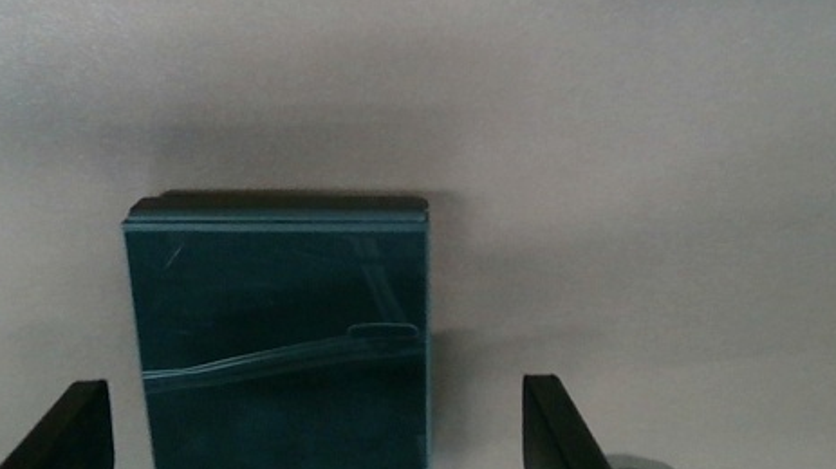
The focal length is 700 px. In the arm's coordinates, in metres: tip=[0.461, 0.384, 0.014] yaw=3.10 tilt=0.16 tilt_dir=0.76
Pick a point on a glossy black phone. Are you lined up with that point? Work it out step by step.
Glossy black phone: at (278, 350)
Going straight down, the gripper lands at: (317, 390)
Error right in the image: about -0.008 m
Error up in the image: about 0.014 m
Image right, in the arm's axes = (cos(yaw), sin(yaw)) = (cos(3.10), sin(3.10)) = (-0.999, 0.042)
Image up, in the arm's axes = (-sin(yaw), cos(yaw)) = (-0.042, -0.999)
Move = error right * image right + error up * image up = -0.008 * (-0.999, 0.042) + 0.014 * (-0.042, -0.999) = (0.007, -0.014) m
Goal = tip + move = (0.461, 0.384) + (0.007, -0.014) = (0.468, 0.370) m
Length of the move = sqrt(0.007^2 + (-0.014)^2) = 0.016 m
Lined up (within 0.02 m)? 0.016 < 0.02, so yes
